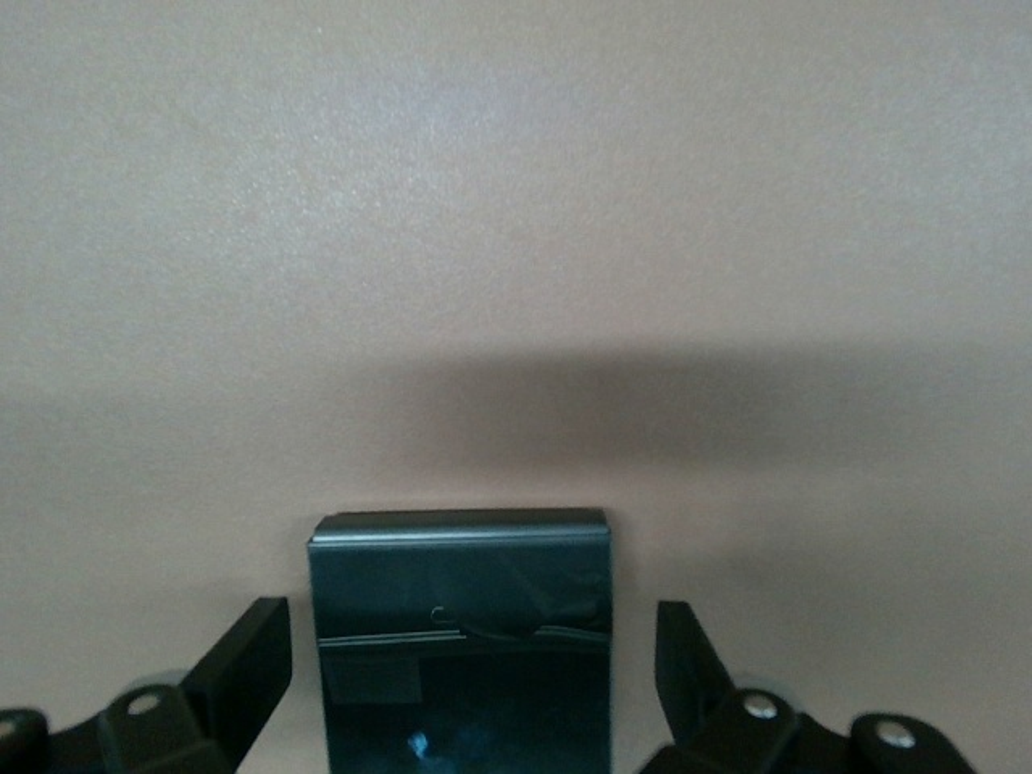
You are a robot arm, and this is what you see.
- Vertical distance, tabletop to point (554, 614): 1.6 cm.
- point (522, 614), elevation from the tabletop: 1.6 cm.
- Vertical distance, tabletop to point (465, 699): 1.6 cm.
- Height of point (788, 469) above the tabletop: 0.0 cm.
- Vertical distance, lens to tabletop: 15.3 cm.
